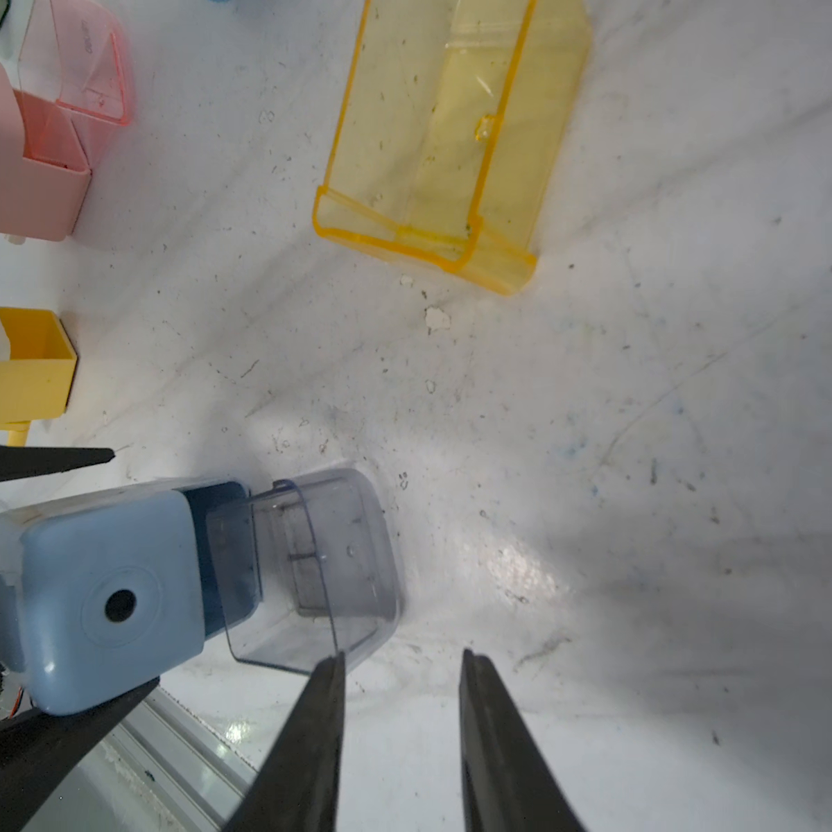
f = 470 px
Input: how should u move the fingers to reach the translucent yellow tray at x=466, y=73 (side, height, depth)
Output: 1.6 centimeters right, 10.9 centimeters up, 8.9 centimeters forward.
